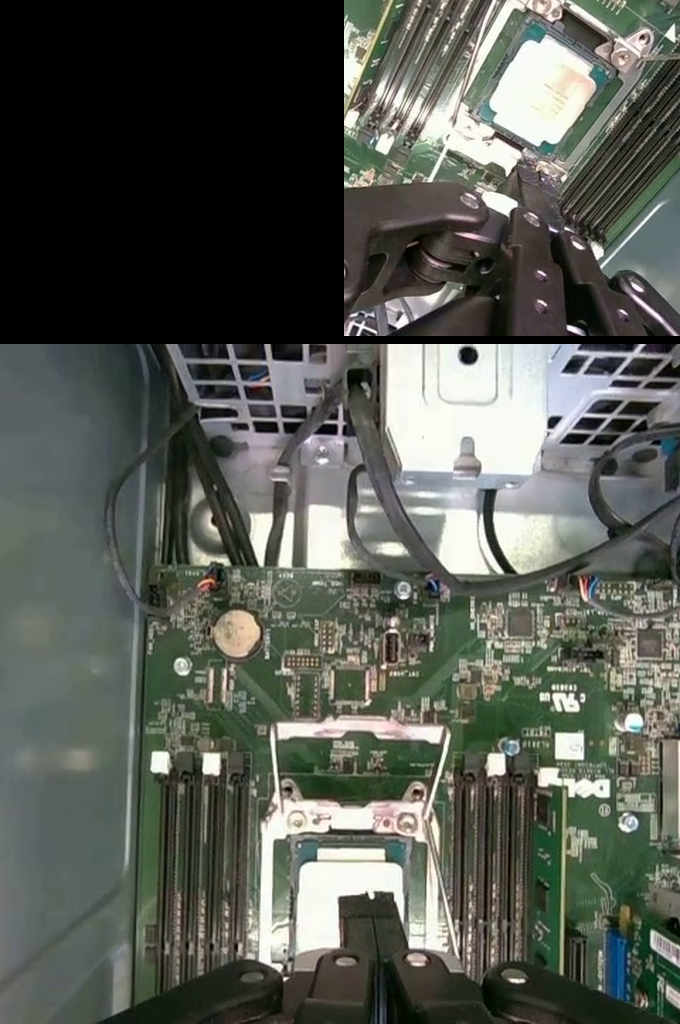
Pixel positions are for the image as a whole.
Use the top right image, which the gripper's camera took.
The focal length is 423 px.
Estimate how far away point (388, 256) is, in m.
0.095
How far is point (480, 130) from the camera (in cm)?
22.5
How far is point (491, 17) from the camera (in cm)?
19.8
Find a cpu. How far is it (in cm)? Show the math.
Pixel: (552, 86)
Edges: (515, 132), (570, 51)
Size in the image = √((570 − 515)² + (132 − 51)²) = 98 px
Physical size ≈ 4.8 cm
Depth = focal length × physical size ÷ size in the image = 423 × 4.8 ÷ 98 = 20.7 cm
